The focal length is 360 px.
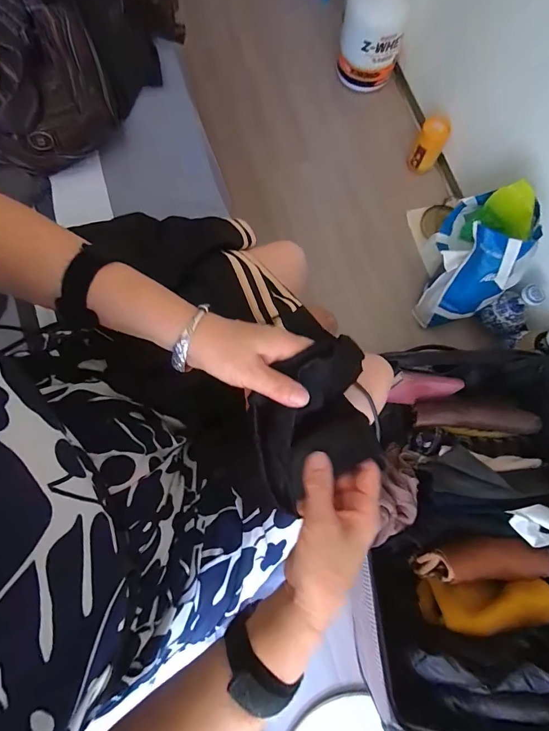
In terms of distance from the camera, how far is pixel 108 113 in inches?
21.08

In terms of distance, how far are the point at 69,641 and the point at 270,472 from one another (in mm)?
186

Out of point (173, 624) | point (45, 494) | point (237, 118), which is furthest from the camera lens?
point (237, 118)

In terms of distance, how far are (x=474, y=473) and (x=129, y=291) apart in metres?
0.779

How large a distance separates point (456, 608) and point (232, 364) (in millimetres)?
780

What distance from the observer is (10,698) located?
15.2 cm

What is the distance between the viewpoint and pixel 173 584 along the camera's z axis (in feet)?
1.134

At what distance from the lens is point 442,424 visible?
855 mm

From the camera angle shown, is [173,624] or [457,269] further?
[457,269]

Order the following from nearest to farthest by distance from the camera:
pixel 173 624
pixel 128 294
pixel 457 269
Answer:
pixel 128 294 < pixel 173 624 < pixel 457 269

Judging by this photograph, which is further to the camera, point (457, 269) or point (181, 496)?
point (457, 269)

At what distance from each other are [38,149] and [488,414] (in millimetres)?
999

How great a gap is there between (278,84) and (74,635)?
158.3 cm

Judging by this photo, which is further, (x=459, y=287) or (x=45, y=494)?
(x=459, y=287)

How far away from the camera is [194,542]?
37.1 cm

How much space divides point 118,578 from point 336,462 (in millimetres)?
186

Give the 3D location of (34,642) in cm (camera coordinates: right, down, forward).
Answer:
(-10.8, 12.5, 16.6)

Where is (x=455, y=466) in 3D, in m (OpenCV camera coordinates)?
(0.396, 0.221, 0.791)

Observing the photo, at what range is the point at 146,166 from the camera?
1.874 ft

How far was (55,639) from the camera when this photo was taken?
17.4 centimetres

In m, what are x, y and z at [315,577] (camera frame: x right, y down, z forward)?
(0.031, 0.159, 0.273)

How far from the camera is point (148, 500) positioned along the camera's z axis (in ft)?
1.100

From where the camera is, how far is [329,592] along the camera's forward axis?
268mm
